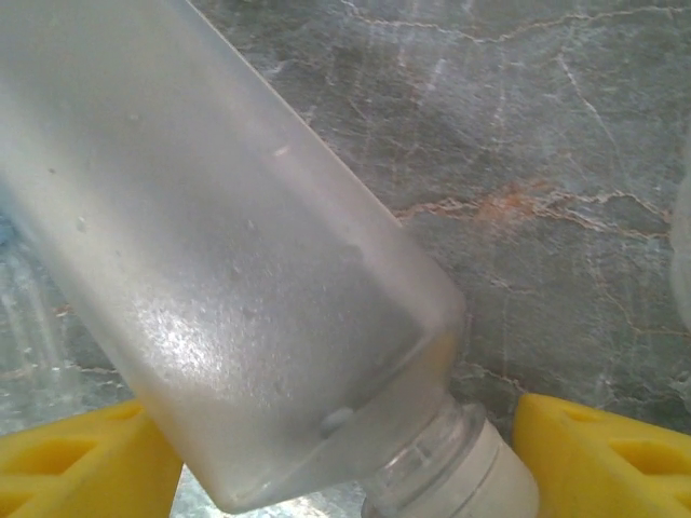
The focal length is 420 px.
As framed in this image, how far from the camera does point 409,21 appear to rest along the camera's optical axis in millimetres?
125

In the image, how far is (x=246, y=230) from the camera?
2.64 inches

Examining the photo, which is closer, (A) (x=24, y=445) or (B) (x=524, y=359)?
(A) (x=24, y=445)

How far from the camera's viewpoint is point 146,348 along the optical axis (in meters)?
0.068

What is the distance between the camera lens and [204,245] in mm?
67

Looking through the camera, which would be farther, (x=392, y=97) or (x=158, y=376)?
(x=392, y=97)

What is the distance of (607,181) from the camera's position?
0.112 meters

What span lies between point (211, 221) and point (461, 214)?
7.3 cm

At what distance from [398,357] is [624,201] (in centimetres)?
8.5

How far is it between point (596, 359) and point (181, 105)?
0.113 metres

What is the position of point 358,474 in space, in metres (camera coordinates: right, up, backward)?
(0.002, -0.039, -0.074)

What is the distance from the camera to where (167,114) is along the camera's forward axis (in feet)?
0.229

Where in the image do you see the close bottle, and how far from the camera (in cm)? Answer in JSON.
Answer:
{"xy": [238, 281], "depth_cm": 6.7}

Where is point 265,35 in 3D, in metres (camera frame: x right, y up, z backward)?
(-0.027, 0.069, -0.132)

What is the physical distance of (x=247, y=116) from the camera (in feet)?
0.228

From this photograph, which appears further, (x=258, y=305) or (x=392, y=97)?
(x=392, y=97)

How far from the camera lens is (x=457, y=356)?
11.4 centimetres

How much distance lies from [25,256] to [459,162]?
14.2cm
